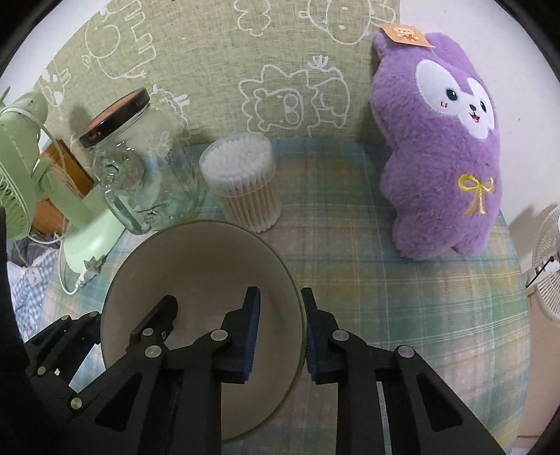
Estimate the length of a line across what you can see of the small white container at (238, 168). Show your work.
Physical size ≈ 4.6 cm
Edge pixels: (210, 190), (272, 178)
Apparent size = √((272 − 210)² + (190 − 178)²) = 63 px
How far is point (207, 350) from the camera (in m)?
0.067
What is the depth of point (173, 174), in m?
0.169
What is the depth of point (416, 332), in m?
0.130
